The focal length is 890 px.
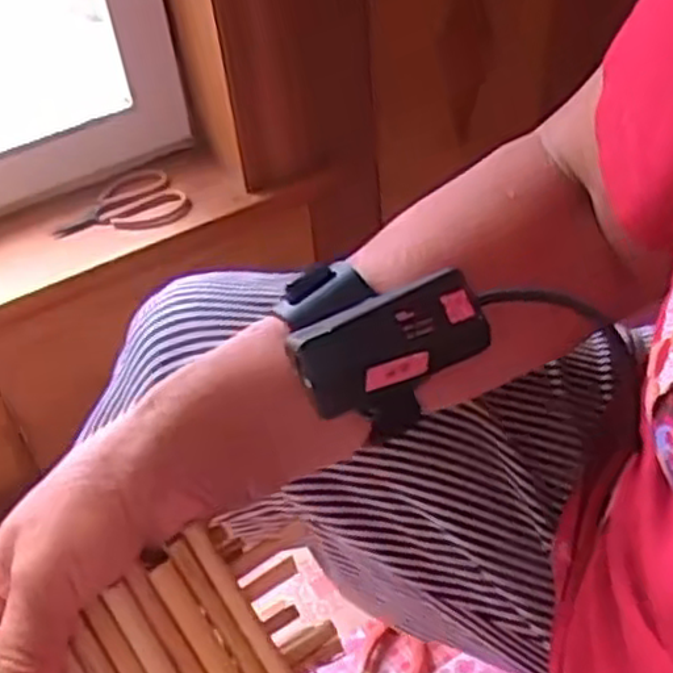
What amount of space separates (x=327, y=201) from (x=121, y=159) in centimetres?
21.5

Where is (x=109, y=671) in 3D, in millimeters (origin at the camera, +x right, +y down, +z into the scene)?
(-83, 123, 322)

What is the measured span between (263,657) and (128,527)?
0.247 ft

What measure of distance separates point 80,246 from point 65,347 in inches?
3.97

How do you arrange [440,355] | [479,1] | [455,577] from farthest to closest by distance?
[479,1], [455,577], [440,355]

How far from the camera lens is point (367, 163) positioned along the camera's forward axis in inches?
37.73

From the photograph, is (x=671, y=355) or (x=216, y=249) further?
(x=216, y=249)

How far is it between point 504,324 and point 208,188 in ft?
1.934

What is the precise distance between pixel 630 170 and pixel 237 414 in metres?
0.168

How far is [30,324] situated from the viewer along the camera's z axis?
82.3 centimetres

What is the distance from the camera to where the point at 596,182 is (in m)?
0.362

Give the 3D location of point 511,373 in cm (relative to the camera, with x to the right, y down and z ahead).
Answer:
(7.7, 1.7, 39.0)

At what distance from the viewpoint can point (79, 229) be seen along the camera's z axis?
874mm

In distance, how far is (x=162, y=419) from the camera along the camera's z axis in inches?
13.04

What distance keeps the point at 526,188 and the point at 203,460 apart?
17.1 cm

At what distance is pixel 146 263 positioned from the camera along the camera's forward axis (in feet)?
2.801

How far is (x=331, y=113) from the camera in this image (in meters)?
0.895

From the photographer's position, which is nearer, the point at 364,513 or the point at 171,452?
the point at 171,452

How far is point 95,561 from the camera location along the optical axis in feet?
1.043

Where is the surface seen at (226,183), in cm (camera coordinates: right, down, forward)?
(-11.1, -15.5, 92.2)

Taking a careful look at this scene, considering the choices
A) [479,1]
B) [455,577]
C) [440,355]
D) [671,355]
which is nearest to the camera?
[671,355]

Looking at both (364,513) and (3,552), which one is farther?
(364,513)

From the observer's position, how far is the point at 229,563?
348mm
